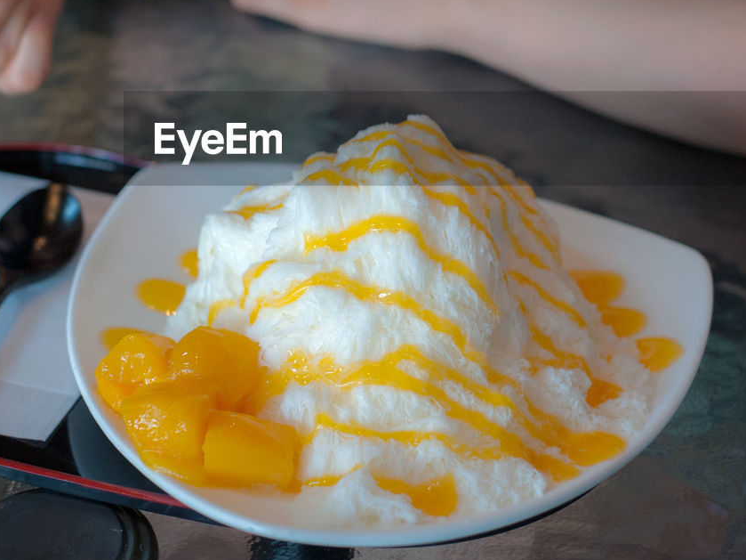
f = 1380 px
the white shaved ice dessert located at (417, 328) real width	14 cm
distance the white shaved ice dessert located at (417, 328) to the white square plate located at (176, 231)	14 cm
the white square plate located at (176, 231) depth value	53 cm
depth at the white shaved ice dessert located at (417, 328)	43 cm
